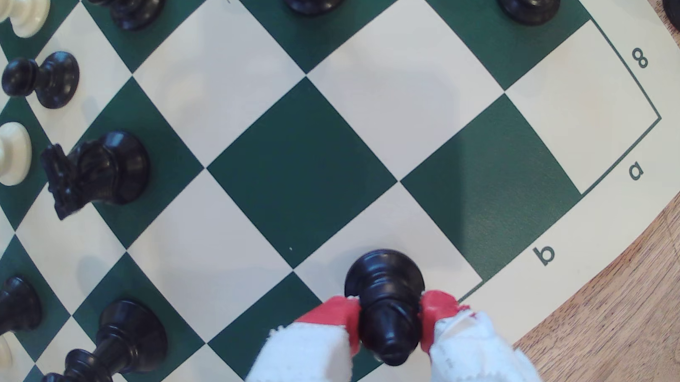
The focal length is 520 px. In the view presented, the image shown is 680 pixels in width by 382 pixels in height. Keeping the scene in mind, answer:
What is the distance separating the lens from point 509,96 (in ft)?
0.418

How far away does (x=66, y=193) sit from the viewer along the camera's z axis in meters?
0.103

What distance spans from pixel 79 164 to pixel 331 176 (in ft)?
0.217

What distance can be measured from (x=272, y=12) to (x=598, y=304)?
0.408 ft

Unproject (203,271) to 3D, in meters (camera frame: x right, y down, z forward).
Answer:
(-0.038, 0.022, 0.139)

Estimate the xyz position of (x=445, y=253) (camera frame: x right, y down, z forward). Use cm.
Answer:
(2.7, 1.6, 13.4)

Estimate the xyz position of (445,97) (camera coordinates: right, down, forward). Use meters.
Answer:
(0.027, -0.024, 0.129)

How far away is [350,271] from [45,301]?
108 mm

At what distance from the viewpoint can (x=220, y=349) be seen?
0.465 feet

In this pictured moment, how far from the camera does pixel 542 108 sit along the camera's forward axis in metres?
0.127

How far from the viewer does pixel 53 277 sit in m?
0.144

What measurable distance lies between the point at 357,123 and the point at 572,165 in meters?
0.059

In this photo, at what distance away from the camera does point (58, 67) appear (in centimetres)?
12.7

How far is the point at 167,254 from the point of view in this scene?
139 millimetres

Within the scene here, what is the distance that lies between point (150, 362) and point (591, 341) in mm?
132

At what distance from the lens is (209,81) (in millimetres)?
133

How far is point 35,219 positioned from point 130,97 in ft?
0.183

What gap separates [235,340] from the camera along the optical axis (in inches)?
5.55
